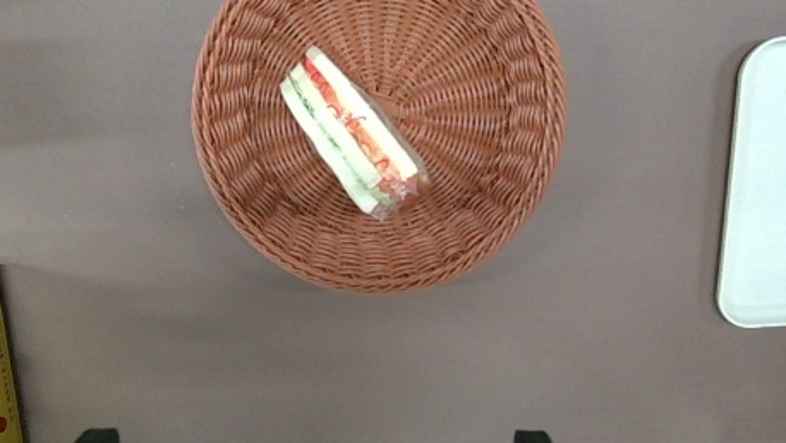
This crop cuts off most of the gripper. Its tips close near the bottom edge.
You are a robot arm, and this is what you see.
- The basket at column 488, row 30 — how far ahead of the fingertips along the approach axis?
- About 408 millimeters
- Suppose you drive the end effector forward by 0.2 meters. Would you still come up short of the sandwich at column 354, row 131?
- Yep
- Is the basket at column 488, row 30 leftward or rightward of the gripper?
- Right
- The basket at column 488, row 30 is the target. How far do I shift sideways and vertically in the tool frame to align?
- 109 millimeters to the right; 147 millimeters up
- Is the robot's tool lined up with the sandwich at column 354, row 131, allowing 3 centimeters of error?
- Nope
